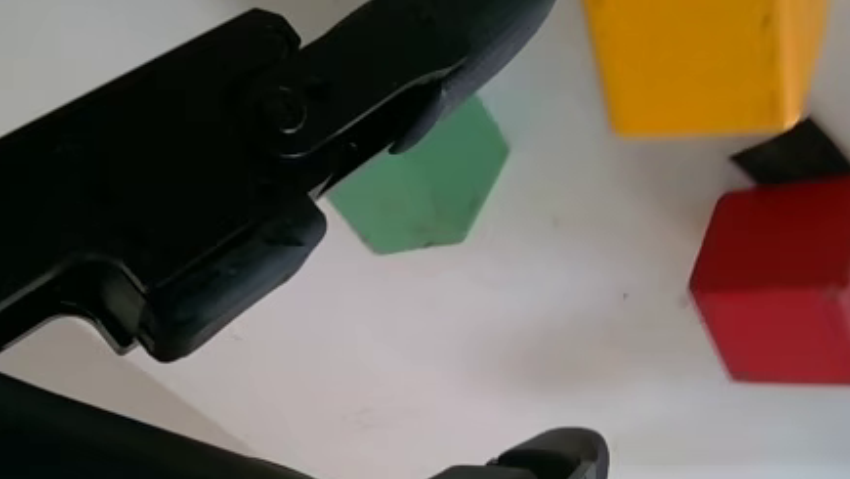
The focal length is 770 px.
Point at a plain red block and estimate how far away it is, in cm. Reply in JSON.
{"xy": [796, 276], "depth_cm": 22.3}
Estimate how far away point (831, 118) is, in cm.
22.7
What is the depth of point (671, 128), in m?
0.20
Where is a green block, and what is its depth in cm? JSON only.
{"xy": [419, 198], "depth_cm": 26.1}
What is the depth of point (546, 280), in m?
0.34
